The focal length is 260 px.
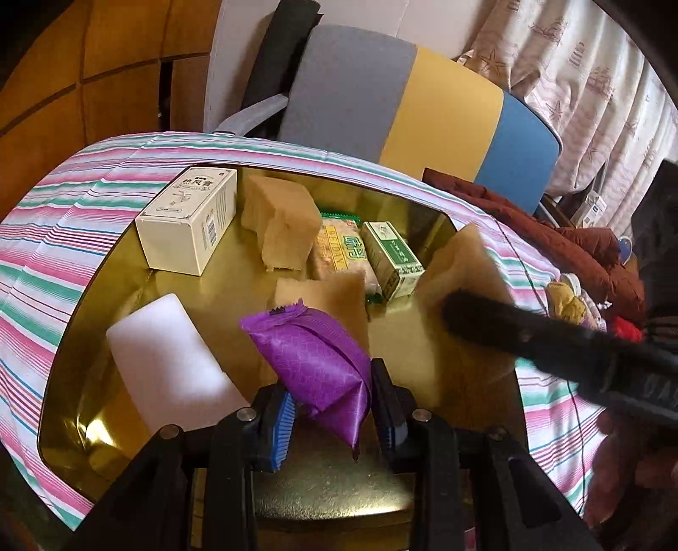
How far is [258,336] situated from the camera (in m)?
0.085

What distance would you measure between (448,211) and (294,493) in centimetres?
40.7

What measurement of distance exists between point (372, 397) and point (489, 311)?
5.5 cm

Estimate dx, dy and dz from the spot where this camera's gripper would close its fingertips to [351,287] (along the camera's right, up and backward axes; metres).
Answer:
(0.012, 0.040, -0.029)

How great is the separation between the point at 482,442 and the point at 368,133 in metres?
0.935

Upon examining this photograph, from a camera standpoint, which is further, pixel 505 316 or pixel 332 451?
pixel 332 451

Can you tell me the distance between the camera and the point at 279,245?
185 millimetres

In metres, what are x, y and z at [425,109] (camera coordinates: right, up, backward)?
(0.318, 0.641, -0.688)

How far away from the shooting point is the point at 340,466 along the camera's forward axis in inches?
5.17

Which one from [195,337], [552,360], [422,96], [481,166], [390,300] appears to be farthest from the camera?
[481,166]

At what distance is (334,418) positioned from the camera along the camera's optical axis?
89 mm

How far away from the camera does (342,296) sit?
6.11 inches

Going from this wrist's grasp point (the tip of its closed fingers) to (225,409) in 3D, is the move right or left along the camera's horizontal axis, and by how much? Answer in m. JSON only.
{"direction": "left", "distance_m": 0.055}

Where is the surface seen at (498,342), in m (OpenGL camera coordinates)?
(0.059, -0.017, -0.078)

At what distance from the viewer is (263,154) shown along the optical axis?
346 mm

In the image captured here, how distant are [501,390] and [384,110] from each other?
0.899 meters

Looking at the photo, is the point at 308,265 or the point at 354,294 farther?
the point at 308,265

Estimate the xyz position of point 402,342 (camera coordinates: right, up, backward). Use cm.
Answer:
(5.5, -3.7, -19.9)

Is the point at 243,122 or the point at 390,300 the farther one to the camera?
the point at 243,122

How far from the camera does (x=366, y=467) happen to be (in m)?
0.134

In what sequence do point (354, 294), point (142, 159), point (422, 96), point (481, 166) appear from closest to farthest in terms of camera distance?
point (354, 294) < point (142, 159) < point (422, 96) < point (481, 166)

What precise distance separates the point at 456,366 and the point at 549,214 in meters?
1.145

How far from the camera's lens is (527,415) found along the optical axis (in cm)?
17.8

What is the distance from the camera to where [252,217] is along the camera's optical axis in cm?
21.0

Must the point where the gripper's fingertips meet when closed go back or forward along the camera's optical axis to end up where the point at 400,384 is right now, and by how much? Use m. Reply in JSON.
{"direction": "forward", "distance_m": 0.045}

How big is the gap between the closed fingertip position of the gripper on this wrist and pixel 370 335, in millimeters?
71

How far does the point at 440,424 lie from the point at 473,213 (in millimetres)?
438
